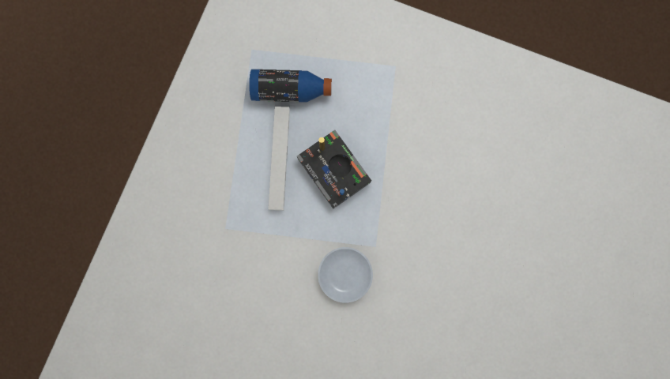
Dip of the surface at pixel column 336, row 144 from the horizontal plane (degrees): 0
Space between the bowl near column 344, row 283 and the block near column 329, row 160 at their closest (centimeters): 6.7
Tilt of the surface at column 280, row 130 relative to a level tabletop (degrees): 0
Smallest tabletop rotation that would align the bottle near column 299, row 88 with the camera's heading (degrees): 89
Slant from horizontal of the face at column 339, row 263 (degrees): 2
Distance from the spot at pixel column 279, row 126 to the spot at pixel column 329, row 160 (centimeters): 10.7
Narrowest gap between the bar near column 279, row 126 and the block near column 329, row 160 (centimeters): 1.9
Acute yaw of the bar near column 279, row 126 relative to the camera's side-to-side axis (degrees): 87
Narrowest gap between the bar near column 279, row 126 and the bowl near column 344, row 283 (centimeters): 10.5
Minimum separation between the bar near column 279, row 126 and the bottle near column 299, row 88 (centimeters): 0.9
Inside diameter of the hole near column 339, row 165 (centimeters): 4.0
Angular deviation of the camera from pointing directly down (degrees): 7
